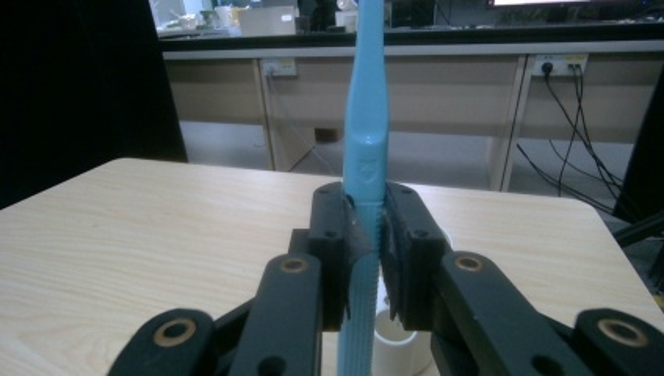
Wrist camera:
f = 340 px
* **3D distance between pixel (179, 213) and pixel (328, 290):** 43.0 centimeters.
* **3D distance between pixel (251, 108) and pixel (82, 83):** 69.3 centimeters.
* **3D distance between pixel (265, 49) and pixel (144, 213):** 86.5 centimeters.
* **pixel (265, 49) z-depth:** 116.0 centimeters.
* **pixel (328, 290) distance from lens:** 7.7 centimeters.
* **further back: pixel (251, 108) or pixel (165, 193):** Pixel (251, 108).
